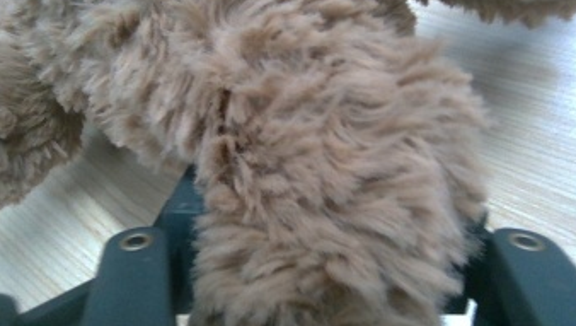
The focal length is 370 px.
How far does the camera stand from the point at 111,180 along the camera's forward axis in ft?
0.541

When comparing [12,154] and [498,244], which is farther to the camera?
[12,154]

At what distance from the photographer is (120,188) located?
16.0cm

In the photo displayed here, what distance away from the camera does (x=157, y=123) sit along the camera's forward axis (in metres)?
0.076

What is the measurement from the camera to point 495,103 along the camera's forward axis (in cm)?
14.8

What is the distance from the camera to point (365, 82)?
0.228ft

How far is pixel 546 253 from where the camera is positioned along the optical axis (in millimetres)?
68

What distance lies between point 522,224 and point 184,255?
104 millimetres

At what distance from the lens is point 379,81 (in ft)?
0.230

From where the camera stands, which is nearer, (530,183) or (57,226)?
(530,183)

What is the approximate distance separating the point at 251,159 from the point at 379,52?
3.3cm

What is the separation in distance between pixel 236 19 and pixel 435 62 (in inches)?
1.61

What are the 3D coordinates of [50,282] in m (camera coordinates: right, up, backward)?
(-0.091, -0.046, -0.139)

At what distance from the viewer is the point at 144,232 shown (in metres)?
0.070

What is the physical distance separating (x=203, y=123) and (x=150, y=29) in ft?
0.084

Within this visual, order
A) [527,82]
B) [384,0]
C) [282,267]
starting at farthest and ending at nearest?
1. [527,82]
2. [384,0]
3. [282,267]

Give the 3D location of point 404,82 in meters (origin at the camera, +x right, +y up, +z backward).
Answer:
(0.023, 0.016, -0.072)

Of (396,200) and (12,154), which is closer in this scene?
(396,200)

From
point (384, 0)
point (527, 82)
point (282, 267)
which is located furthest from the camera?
point (527, 82)

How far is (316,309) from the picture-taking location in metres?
0.061

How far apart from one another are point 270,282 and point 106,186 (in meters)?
0.129

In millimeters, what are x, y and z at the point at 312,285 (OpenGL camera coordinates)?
(4, -20, -60)
